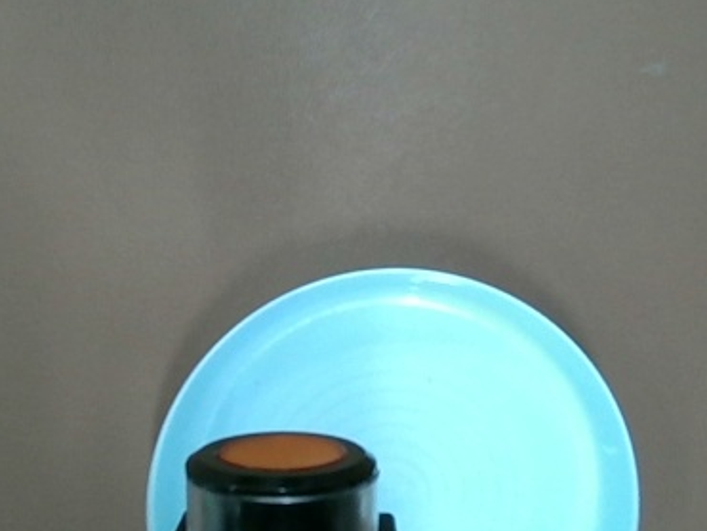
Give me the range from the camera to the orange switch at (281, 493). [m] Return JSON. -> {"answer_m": 0.118}
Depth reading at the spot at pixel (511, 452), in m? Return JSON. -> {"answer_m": 0.291}
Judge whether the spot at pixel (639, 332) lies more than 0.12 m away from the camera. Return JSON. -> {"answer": true}
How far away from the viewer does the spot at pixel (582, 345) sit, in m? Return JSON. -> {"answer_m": 0.298}
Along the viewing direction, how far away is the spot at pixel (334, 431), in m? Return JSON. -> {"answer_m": 0.288}
